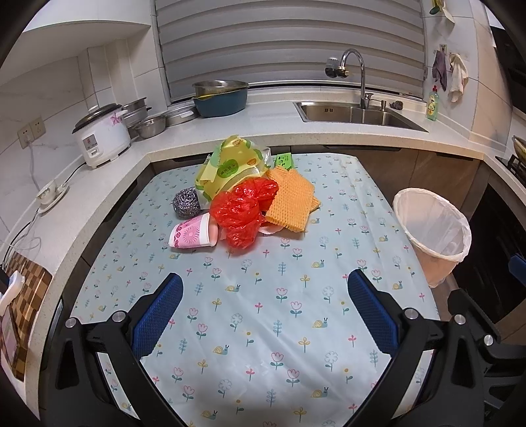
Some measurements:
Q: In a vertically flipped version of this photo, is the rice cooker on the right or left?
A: left
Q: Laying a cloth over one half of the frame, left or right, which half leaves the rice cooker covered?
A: left
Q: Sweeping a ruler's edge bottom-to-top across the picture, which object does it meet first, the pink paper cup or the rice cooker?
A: the pink paper cup
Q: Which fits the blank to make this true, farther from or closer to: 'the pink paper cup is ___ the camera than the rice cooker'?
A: closer to
